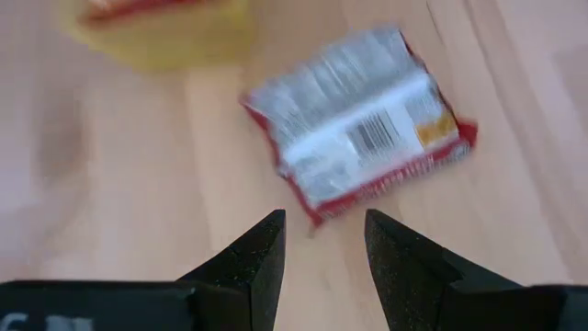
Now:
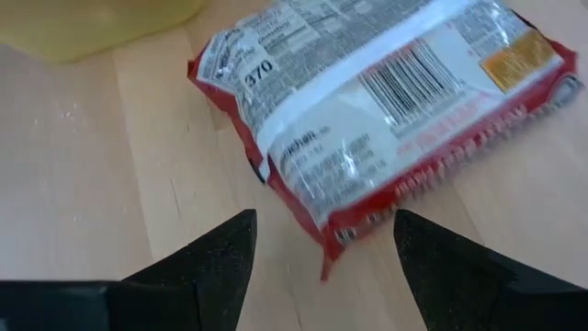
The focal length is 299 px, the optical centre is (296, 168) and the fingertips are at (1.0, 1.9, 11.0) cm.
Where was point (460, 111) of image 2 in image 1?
[398, 155]
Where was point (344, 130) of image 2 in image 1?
[332, 156]
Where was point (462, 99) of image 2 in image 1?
[400, 148]
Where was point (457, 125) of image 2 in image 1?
[394, 163]
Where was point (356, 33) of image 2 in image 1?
[348, 99]
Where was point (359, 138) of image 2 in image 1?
[339, 163]
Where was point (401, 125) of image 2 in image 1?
[363, 158]
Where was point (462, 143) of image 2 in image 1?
[395, 173]
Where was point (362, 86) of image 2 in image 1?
[345, 132]
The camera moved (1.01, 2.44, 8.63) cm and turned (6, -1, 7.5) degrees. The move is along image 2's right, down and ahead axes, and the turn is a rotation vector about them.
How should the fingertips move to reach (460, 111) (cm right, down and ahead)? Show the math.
Match in image 1: (398, 155)
Lens distortion: small
Without the rotation = (398, 155) rotated by (-6, 1, -7.5) degrees = (403, 173)
Disparity in y = 173 - 111 = 62 px
Pixels from centre = 173 - 168 = 5 px
Depth = (focal length × move down - pixels from centre × move ahead) / disparity = (299 × 2.44 - 5 × 8.63) / 62 = (729.56 - 43.15) / 62 = 686.41 / 62 = 11.1 cm
Right of the camera = (x - centre x) × depth / focal length = (460 - 296) × 11.1 / 299 = 6.1 cm
Down from the camera = (y - centre y) × depth / focal length = (111 - 168) × 11.1 / 299 = -2.1 cm
Offset = (right, down, depth) - fingertips = (6.1, -2.1, 11.1) - (1.0, 1.9, 11.0) = (5.1, -4.0, 0.1) cm
Between the fingers? no
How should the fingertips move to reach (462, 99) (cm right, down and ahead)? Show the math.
Match in image 1: (400, 148)
Lens distortion: small
Without the rotation = (400, 148) rotated by (-6, 1, -7.5) degrees = (404, 165)
Disparity in y = 165 - 99 = 66 px
Pixels from centre = 165 - 168 = -3 px
Depth = (focal length × move down - pixels from centre × move ahead) / disparity = (299 × 2.44 - (-3) × 8.63) / 66 = (729.56 - (-25.89)) / 66 = 755.45 / 66 = 11.4 cm
Right of the camera = (x - centre x) × depth / focal length = (462 - 296) × 11.4 / 299 = 6.3 cm
Down from the camera = (y - centre y) × depth / focal length = (99 - 168) × 11.4 / 299 = -2.6 cm
Offset = (right, down, depth) - fingertips = (6.3, -2.6, 11.4) - (1.0, 1.9, 11.0) = (5.3, -4.5, 0.4) cm
Between the fingers? no
